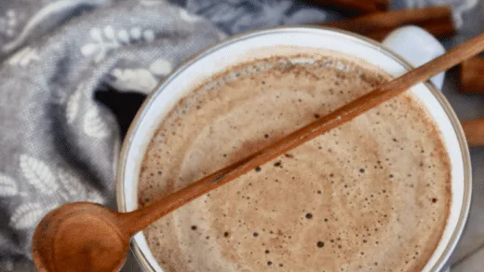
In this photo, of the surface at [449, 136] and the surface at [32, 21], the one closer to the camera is the surface at [449, 136].
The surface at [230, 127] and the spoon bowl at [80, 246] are 5.2 cm apart.
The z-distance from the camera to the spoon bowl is 35.2 cm.
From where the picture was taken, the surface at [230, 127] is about 37.8 cm away.
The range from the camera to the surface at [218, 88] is 38.3 cm.
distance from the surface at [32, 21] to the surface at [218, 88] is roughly 8.4 cm
